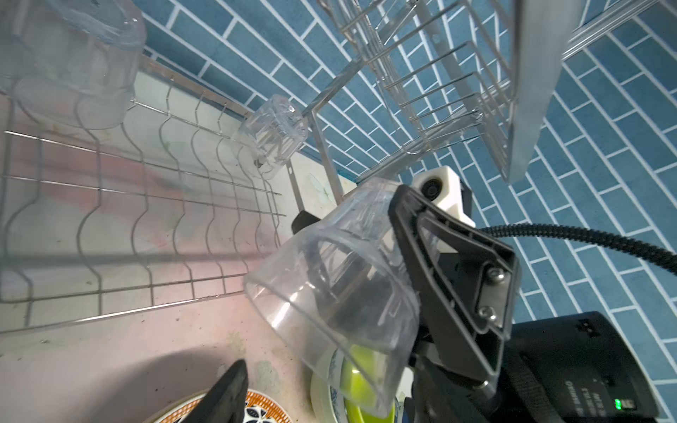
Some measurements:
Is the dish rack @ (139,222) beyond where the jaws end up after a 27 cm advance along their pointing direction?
No
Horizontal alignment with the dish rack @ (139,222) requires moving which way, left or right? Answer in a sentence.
That's left.
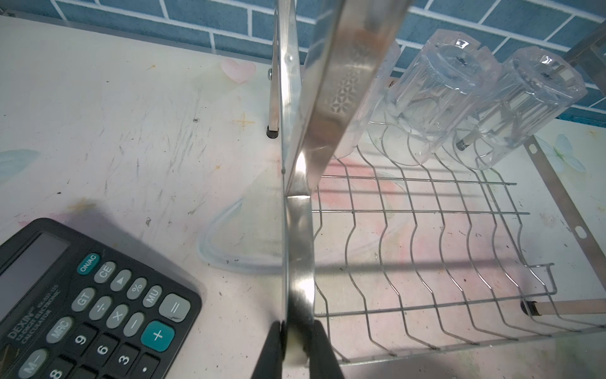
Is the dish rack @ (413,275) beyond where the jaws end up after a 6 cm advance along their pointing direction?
Yes
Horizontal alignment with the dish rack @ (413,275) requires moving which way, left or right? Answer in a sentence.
That's right.
